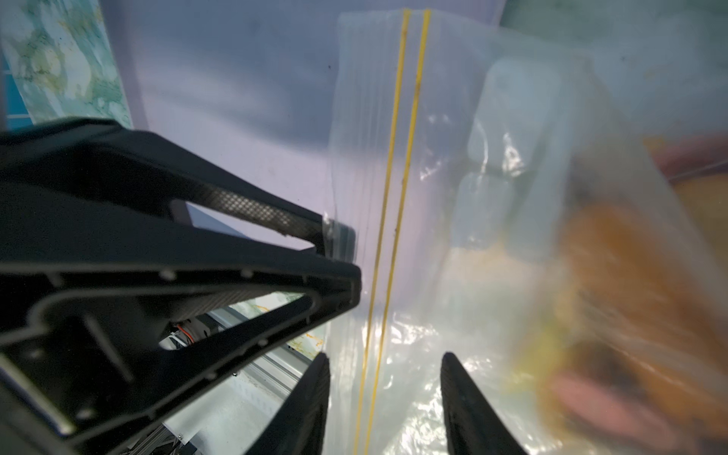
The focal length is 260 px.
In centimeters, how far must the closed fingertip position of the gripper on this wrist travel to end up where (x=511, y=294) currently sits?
7.9

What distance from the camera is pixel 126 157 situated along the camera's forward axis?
76 millimetres

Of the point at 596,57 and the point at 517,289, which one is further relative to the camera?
the point at 517,289

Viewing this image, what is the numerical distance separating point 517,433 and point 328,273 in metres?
0.17

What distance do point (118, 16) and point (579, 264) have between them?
33.9 cm

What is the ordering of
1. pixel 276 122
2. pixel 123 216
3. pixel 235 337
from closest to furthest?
1. pixel 123 216
2. pixel 235 337
3. pixel 276 122

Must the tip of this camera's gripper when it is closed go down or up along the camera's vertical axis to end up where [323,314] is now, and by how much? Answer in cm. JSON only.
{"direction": "up", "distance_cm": 2.2}

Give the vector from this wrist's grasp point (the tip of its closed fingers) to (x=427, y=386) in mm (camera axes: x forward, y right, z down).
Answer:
(87, 34, 59)

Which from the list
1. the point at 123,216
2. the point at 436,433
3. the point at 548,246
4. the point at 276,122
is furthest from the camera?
the point at 436,433

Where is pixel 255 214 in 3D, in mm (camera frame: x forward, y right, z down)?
(91, -44, -3)

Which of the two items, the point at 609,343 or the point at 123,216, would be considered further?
the point at 609,343

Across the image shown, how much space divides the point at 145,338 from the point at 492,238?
0.448 feet

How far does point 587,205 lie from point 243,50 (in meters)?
0.20

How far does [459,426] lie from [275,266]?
0.229 ft

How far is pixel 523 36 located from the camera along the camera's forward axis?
0.325ft

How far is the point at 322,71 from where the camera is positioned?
13.9 centimetres

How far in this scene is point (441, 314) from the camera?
0.509 ft

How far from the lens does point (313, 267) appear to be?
0.243 ft

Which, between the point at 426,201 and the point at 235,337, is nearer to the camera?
the point at 235,337

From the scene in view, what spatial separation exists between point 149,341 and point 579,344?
176 millimetres

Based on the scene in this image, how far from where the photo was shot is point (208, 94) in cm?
18.0

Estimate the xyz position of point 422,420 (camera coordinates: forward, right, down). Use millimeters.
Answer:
(198, 34, 144)

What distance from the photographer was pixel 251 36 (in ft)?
0.49

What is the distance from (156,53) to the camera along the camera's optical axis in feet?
0.62

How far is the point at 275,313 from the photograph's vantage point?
0.270ft

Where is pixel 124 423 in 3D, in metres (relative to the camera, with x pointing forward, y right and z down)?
(0.067, -0.067, 0.049)

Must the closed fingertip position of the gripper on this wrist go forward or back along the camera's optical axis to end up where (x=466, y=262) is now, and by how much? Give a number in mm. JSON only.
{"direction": "forward", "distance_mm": 42}
